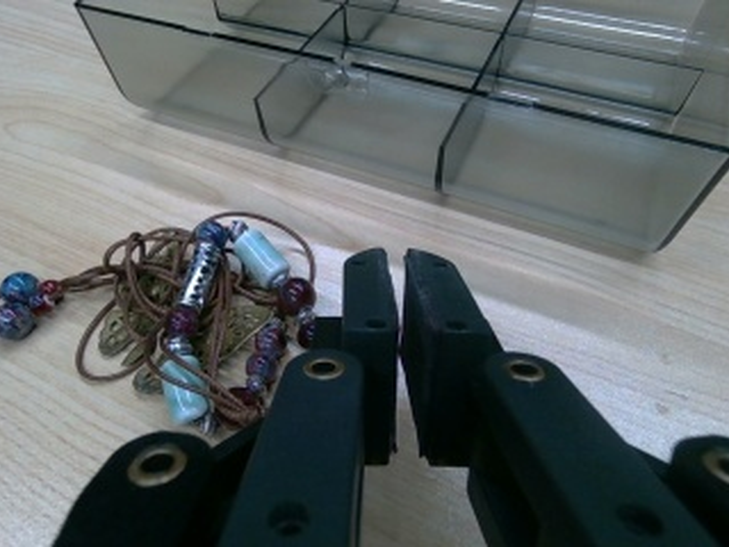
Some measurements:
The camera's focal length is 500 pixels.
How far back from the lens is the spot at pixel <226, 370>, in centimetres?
12.5
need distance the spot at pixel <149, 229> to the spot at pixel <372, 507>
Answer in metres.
0.107
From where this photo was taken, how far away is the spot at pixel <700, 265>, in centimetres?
13.9
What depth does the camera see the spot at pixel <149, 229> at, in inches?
6.1
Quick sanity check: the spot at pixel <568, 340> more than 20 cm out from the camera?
nope
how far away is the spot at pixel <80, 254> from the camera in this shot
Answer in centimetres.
15.1
